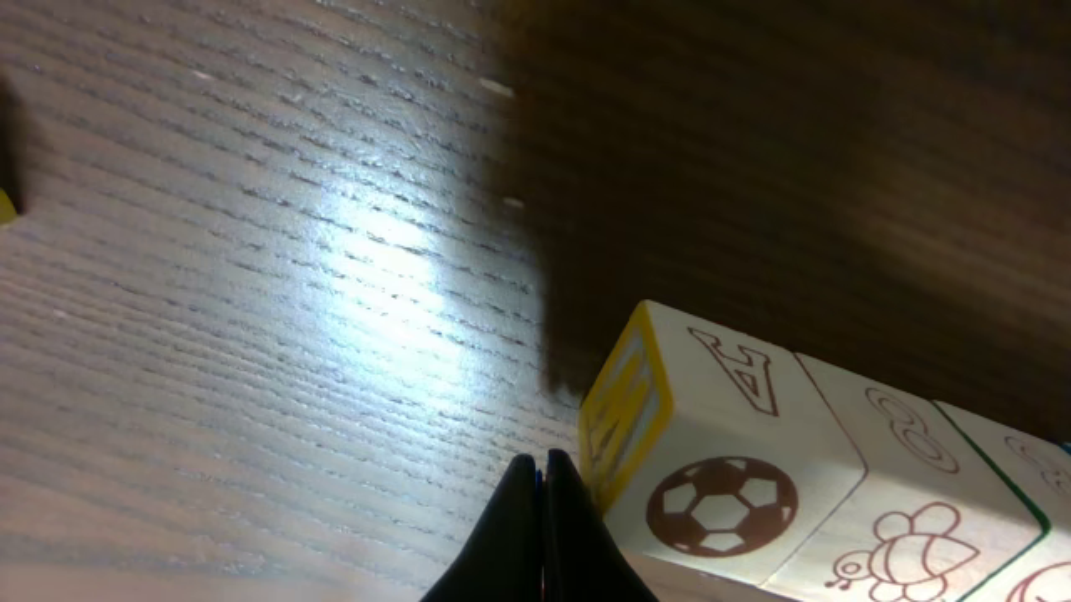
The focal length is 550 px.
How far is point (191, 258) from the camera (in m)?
0.095
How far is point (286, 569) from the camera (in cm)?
13.5
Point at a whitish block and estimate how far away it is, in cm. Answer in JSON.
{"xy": [723, 465], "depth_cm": 7.4}
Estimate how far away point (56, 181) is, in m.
0.089
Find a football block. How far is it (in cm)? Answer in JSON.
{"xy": [787, 477], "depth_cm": 7.5}
